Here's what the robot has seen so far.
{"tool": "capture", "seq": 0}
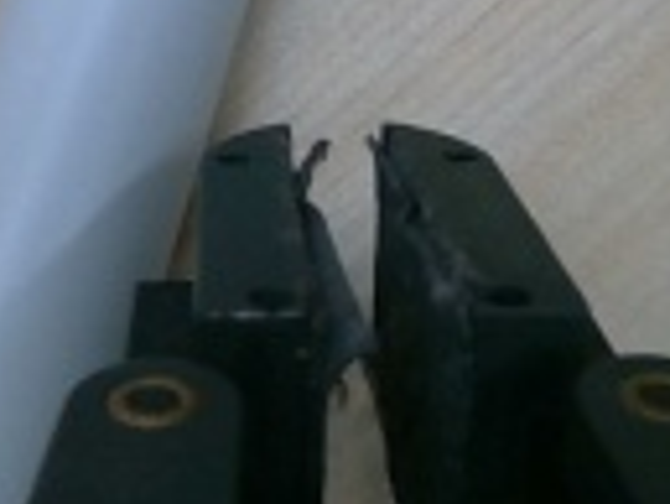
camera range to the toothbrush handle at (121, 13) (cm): 11.6
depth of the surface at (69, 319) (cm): 10.3
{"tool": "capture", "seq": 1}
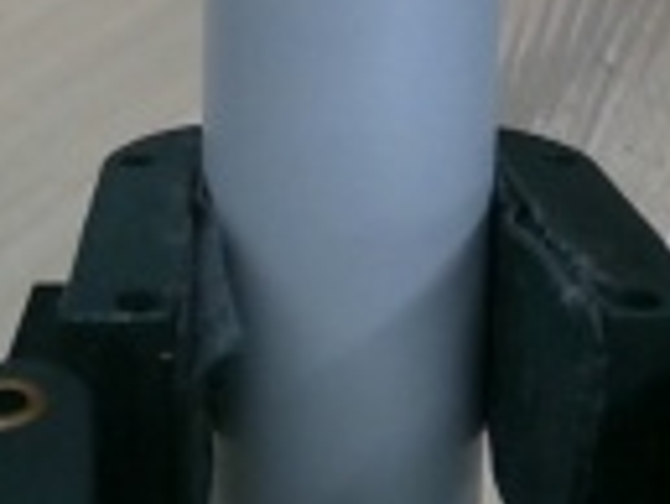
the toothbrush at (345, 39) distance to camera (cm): 8.5
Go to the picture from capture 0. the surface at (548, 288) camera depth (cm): 7.7
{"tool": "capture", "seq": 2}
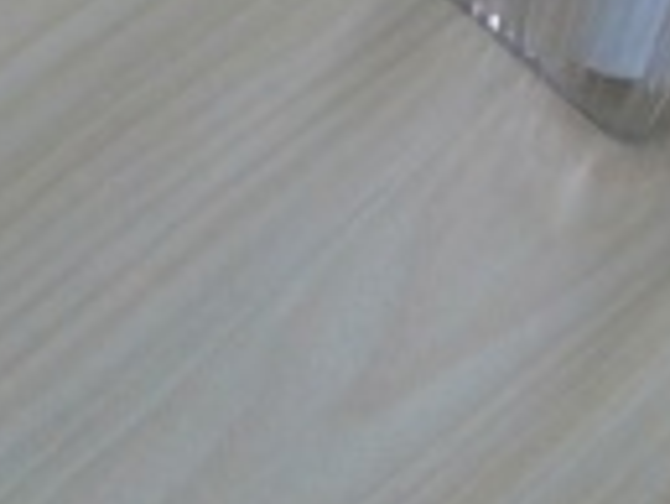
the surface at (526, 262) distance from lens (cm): 25.6
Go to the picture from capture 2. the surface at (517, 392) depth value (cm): 24.3
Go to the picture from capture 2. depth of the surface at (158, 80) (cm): 27.5
